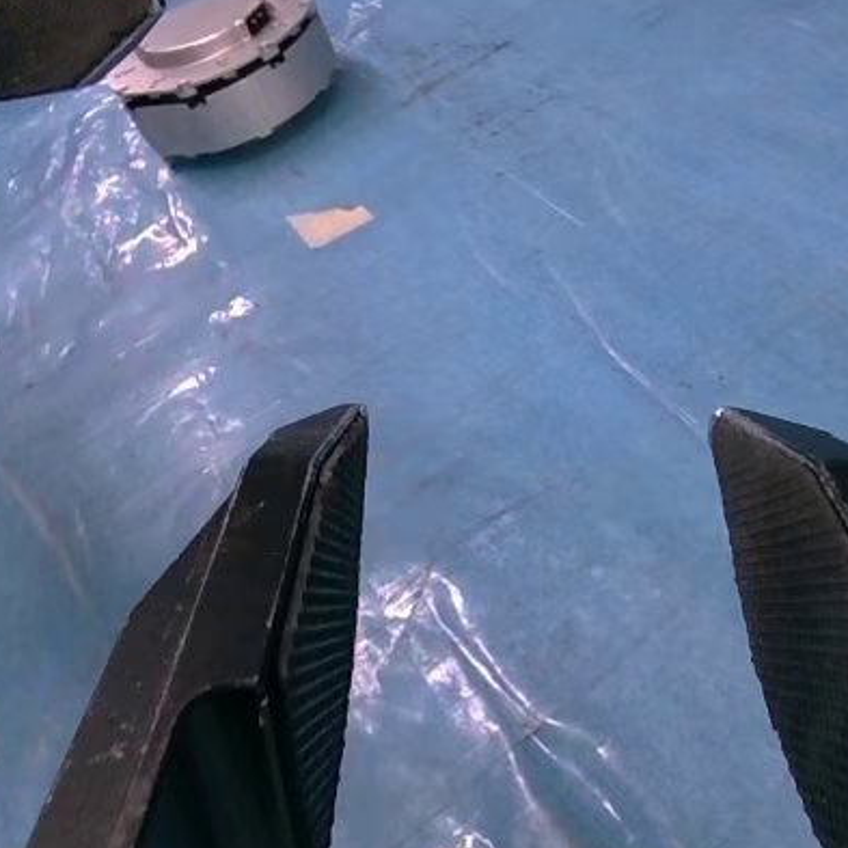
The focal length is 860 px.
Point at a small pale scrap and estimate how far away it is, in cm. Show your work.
Position in the image: (331, 227)
Edge pixels: (298, 232), (373, 219)
Apparent size = sqrt((373 - 298)**2 + (232 - 219)**2) = 76 px
Physical size ~ 2.7 cm
Distance from the camera = focal length * physical size / apparent size = 860 * 2.7 / 76 = 30.6 cm
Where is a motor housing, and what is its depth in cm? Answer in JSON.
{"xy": [221, 63], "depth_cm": 32.8}
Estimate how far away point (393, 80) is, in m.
0.356
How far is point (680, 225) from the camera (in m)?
0.244
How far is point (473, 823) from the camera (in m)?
0.149
